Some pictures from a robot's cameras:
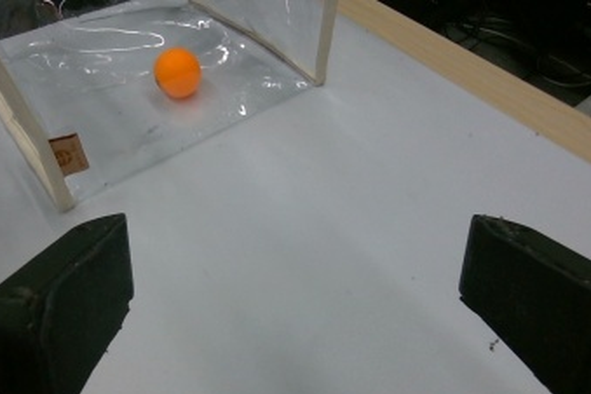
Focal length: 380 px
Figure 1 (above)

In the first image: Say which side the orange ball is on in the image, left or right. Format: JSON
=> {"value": "left"}
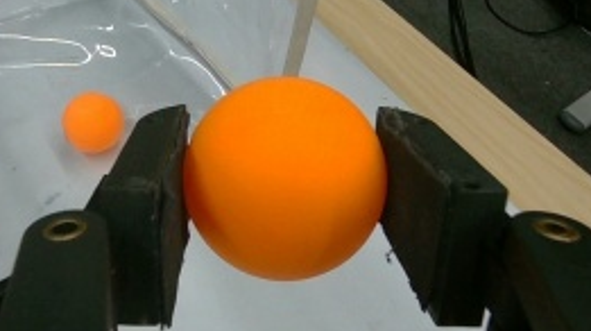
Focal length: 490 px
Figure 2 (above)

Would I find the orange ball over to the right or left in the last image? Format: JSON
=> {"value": "left"}
